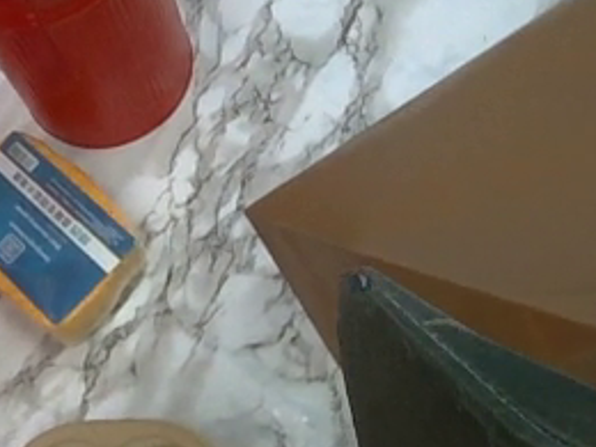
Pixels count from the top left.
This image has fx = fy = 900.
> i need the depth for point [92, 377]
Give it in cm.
46.8
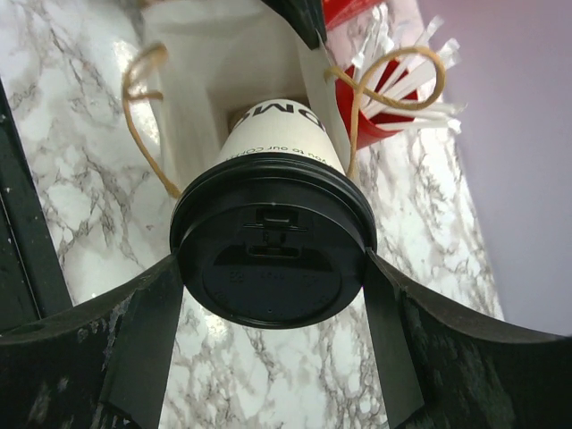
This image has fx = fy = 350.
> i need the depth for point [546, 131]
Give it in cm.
56.6
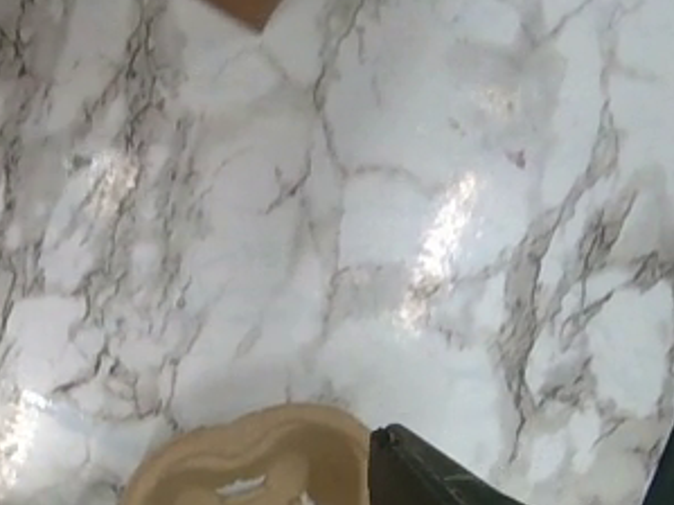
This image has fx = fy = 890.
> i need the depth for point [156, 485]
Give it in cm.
30.4
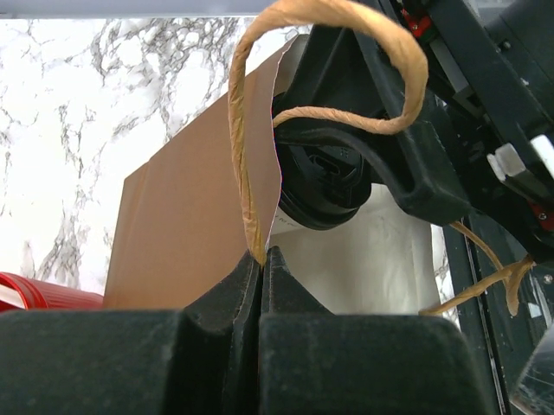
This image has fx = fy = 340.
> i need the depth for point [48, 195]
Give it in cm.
43.8
